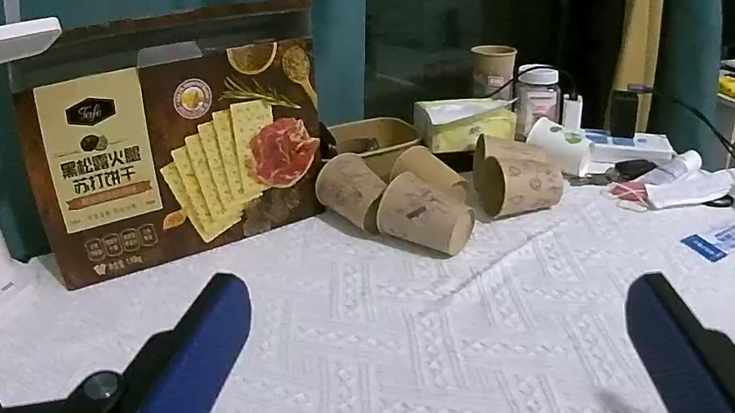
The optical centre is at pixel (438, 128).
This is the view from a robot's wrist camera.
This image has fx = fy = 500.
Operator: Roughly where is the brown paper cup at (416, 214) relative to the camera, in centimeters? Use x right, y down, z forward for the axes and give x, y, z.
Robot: [-1.8, 7.6, 50.2]
